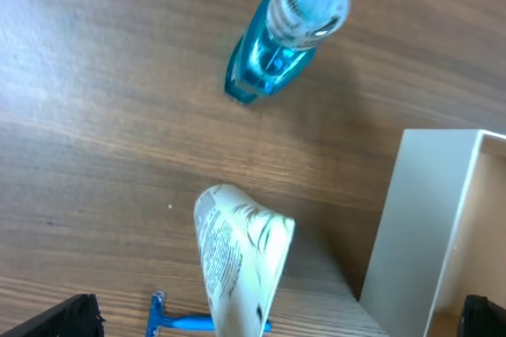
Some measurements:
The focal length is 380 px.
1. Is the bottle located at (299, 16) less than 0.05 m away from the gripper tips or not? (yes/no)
no
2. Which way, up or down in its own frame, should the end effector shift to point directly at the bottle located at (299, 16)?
up
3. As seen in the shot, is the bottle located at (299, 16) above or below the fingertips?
above
